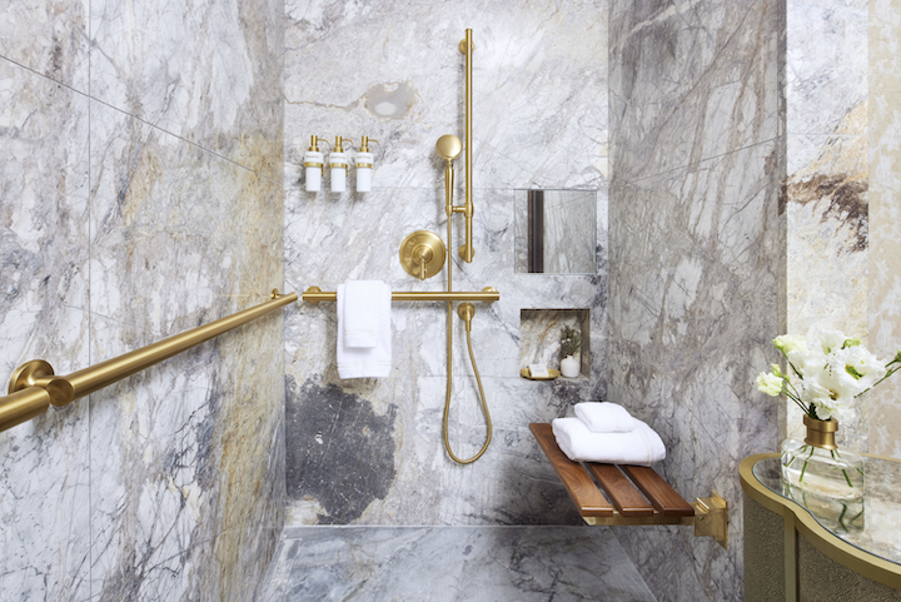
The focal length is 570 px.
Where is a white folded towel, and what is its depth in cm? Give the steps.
Position in the image: (608, 443)
Opposite edges: (554, 437), (665, 451)
Size in the image = √((665 - 554)² + (451 - 437)²) = 112 px
Real size ≈ 32.6 cm
Depth = focal length × real size / size in the image = 570 × 32.6 / 112 = 165.9 cm
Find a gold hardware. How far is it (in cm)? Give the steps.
Position in the image: (469, 142)
Opposite edges: (467, 29), (467, 262)
Size in the image = 262 - 29 = 233 px
Real size ≈ 85.2 cm
Depth = focal length × real size / size in the image = 570 × 85.2 / 233 = 208.4 cm
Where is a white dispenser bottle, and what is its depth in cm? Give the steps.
Position in the image: (364, 165)
Opposite edges: (362, 192), (367, 137)
Size in the image = √((367 - 362)² + (192 - 137)²) = 55 px
Real size ≈ 19.7 cm
Depth = focal length × real size / size in the image = 570 × 19.7 / 55 = 204.2 cm
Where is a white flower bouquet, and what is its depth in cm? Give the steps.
Position in the image: (826, 373)
Opposite edges: (757, 377), (900, 368)
Size in the image = √((900 - 757)² + (377 - 368)²) = 143 px
Real size ≈ 27.1 cm
Depth = focal length × real size / size in the image = 570 × 27.1 / 143 = 108.0 cm
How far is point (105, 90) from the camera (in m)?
1.049
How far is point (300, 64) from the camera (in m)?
2.090
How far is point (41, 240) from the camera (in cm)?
93.3
